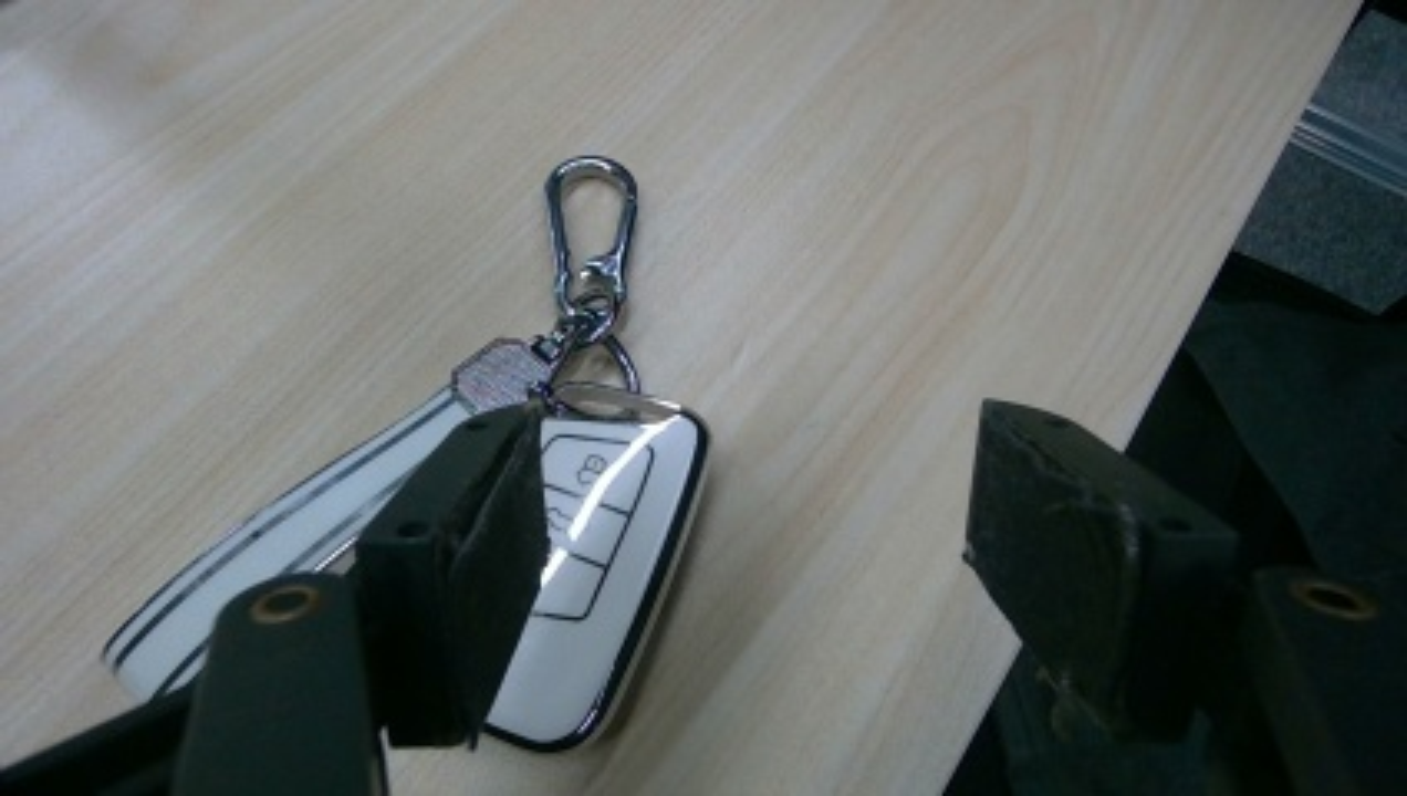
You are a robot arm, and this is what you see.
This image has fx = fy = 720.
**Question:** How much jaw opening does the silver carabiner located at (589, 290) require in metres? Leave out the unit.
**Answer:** 0.017

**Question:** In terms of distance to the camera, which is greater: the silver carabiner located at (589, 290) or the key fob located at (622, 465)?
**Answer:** silver carabiner

